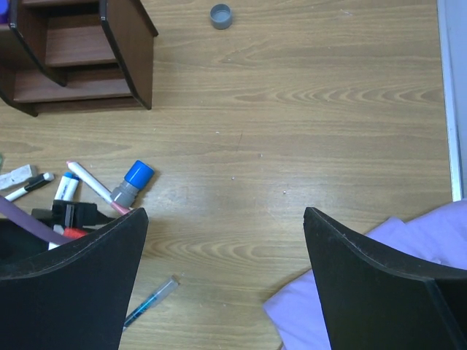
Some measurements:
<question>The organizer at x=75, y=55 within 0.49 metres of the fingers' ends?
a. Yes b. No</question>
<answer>a.</answer>
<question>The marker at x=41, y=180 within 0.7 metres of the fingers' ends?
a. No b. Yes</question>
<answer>b.</answer>
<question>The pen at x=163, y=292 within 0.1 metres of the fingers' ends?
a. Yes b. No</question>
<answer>b.</answer>
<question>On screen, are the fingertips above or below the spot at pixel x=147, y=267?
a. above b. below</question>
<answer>a.</answer>
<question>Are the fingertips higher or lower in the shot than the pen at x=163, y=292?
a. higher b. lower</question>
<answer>a.</answer>
